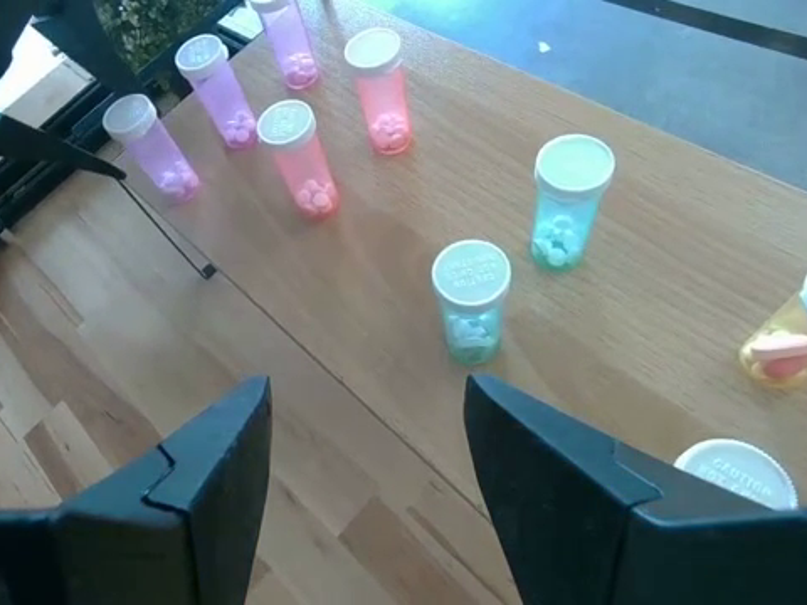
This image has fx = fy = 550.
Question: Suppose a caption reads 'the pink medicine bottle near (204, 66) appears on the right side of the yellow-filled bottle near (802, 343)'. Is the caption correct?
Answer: no

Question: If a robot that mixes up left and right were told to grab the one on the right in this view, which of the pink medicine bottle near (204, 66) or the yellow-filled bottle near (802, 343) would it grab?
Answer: the pink medicine bottle

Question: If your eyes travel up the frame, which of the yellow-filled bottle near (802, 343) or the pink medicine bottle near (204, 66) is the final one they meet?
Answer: the pink medicine bottle

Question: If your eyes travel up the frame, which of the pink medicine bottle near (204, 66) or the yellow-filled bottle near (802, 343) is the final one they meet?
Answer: the pink medicine bottle

